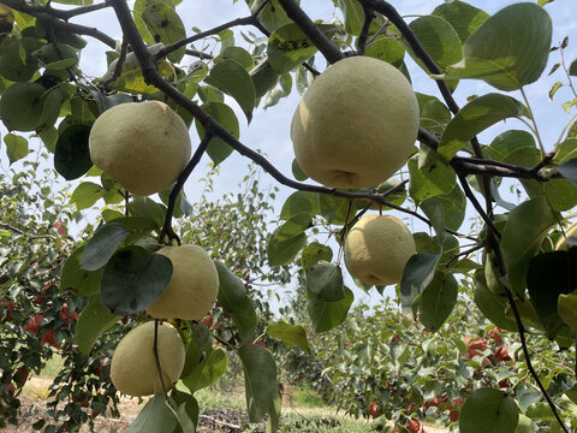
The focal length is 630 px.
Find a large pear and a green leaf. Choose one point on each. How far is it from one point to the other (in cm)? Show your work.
Large pear: at (355, 124), depth ≈ 44.7 cm
Green leaf: at (524, 238), depth ≈ 47.1 cm
Offset in the image plane ≈ 15.2 cm
Depth offset = 47.1 - 44.7 = 2.4 cm
Straight-line distance = √(offset in the image plane² + depth offset²) = √(15.2² + 2.4²) = 15.4 cm
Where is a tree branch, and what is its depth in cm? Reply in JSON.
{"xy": [179, 188], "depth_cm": 55.3}
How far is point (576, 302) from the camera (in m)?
0.429
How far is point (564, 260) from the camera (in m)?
0.459
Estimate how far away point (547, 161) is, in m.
0.458
